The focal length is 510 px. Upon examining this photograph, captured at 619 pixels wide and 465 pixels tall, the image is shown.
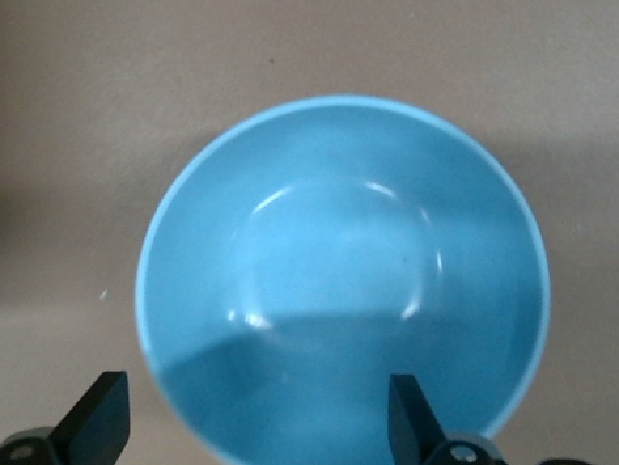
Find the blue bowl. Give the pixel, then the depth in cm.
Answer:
[344,291], 21.0 cm

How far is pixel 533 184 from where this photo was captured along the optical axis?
21.6 cm

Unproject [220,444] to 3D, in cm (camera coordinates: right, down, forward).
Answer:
(-2.9, 7.0, 16.7)

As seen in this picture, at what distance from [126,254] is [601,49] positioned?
216 millimetres

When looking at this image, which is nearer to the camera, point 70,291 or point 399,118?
point 399,118

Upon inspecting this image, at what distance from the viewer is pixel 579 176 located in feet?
0.710

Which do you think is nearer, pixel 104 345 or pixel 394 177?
pixel 394 177

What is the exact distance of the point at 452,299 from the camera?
0.204 m

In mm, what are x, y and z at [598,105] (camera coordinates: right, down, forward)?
(120, -53, 213)

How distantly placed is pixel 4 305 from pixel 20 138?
2.87 inches

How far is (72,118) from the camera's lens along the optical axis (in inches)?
8.08

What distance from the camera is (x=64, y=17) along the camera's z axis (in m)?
0.200

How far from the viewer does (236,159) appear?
177mm

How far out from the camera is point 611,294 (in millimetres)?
224

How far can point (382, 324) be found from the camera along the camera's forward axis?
211 mm

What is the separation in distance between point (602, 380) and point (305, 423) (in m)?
0.136

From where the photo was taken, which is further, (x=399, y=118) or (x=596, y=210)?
(x=596, y=210)

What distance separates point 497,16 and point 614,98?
0.060 meters
